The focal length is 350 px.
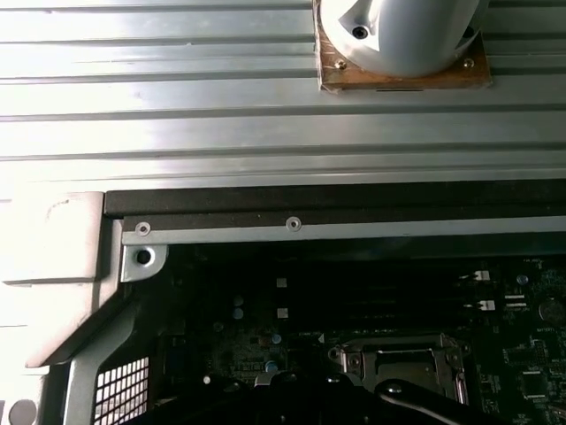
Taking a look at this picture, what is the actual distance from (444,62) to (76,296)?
1.098ft

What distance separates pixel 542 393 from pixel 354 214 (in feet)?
0.776

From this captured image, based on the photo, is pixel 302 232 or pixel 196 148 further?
pixel 196 148

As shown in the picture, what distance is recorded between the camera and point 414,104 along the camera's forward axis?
0.323 metres

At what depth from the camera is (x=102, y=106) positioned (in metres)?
0.322

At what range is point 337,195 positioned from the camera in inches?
4.67

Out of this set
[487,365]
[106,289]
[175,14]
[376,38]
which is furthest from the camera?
[175,14]

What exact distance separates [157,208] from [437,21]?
0.900 feet

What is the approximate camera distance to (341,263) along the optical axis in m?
0.264

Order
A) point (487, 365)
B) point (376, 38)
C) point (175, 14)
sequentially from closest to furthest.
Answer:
point (487, 365)
point (376, 38)
point (175, 14)

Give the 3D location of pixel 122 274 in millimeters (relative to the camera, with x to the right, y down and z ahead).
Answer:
(-53, 19, 113)

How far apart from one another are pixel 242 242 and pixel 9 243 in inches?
3.00

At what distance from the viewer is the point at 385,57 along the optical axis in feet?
0.998

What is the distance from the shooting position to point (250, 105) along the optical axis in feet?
1.059

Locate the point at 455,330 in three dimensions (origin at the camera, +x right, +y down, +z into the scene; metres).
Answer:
(0.125, 0.083, 0.252)

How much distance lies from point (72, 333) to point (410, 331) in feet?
0.708

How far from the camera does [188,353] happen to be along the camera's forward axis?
0.800 ft

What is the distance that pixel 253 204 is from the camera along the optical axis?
0.118 m

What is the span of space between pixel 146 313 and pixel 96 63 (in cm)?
29.5

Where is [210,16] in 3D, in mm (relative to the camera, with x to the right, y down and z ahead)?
(-74, -203, 351)

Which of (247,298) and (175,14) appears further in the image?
(175,14)

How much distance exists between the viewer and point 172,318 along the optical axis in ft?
0.616

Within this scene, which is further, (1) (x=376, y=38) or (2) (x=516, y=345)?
(1) (x=376, y=38)
